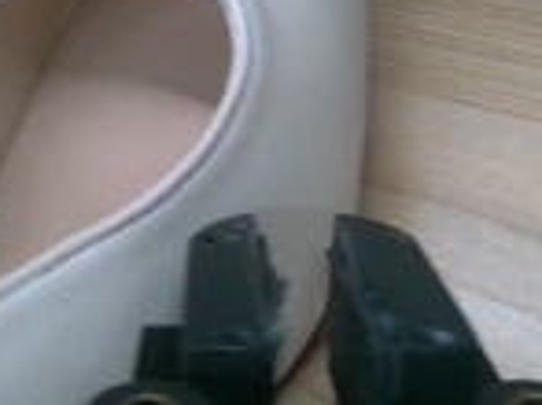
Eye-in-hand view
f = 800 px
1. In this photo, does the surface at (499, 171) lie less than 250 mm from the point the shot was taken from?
Yes
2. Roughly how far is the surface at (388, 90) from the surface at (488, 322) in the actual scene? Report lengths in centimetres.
5 cm
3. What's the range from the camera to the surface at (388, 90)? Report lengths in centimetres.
15 cm
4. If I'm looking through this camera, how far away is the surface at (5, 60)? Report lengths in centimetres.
14 cm
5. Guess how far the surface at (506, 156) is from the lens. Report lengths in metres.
0.13 m
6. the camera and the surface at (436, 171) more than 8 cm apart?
Yes
